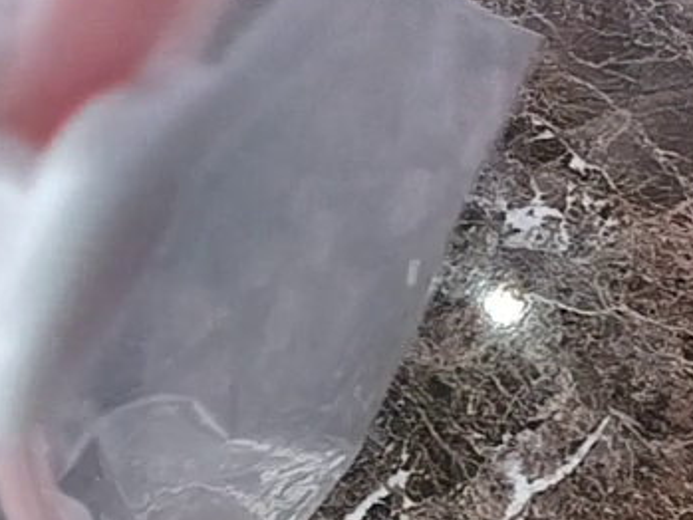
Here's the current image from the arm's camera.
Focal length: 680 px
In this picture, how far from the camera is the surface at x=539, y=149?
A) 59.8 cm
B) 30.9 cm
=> B
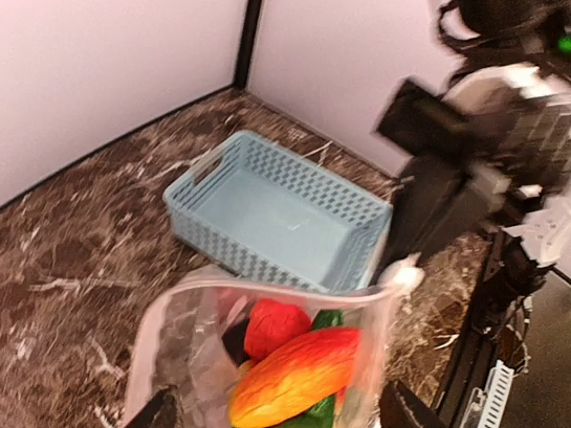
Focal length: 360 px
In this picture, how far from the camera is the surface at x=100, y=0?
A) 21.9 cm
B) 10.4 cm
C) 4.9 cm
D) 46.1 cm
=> D
